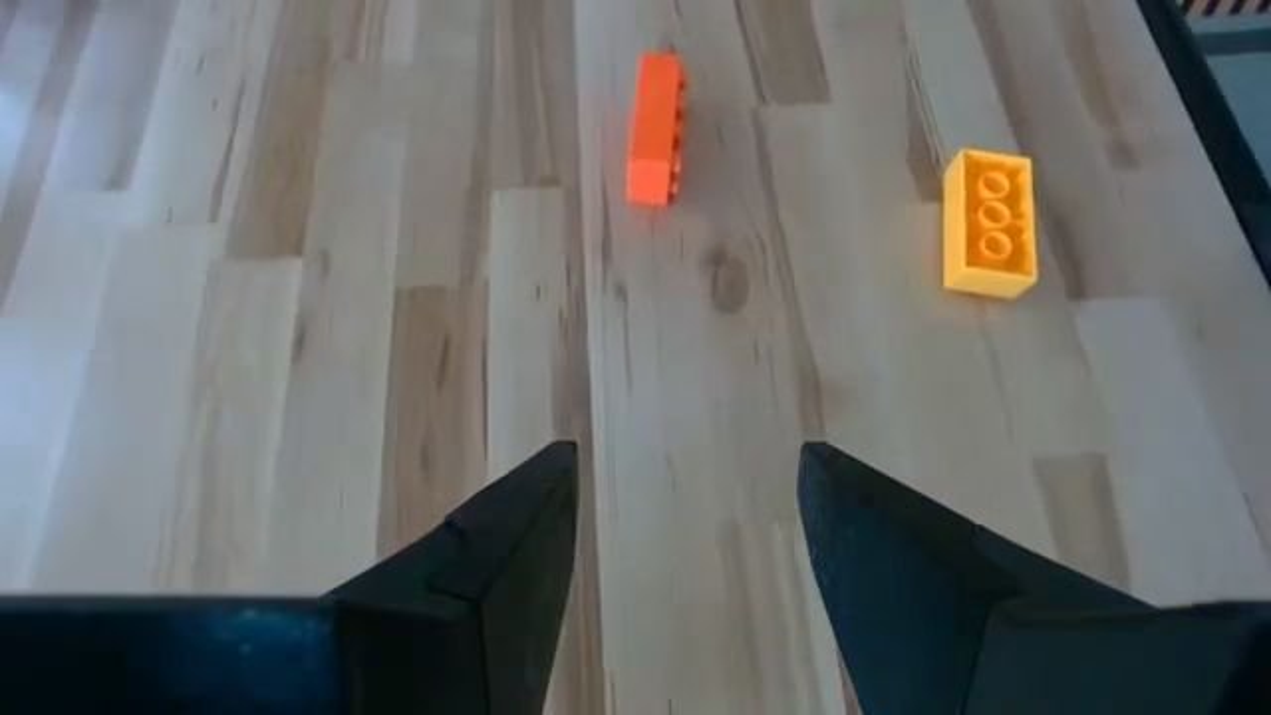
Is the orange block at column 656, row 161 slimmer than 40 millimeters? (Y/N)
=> Y
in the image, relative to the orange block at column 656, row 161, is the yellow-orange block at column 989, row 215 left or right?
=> right
